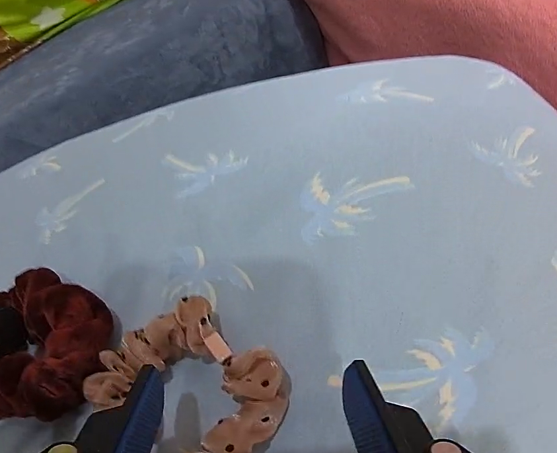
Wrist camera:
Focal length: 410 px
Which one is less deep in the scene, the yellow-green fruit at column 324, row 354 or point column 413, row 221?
This photo doesn't show any yellow-green fruit.
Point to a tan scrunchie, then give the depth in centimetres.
column 213, row 407, 13 centimetres
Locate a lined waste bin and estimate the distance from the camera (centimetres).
I can't see the lined waste bin here.
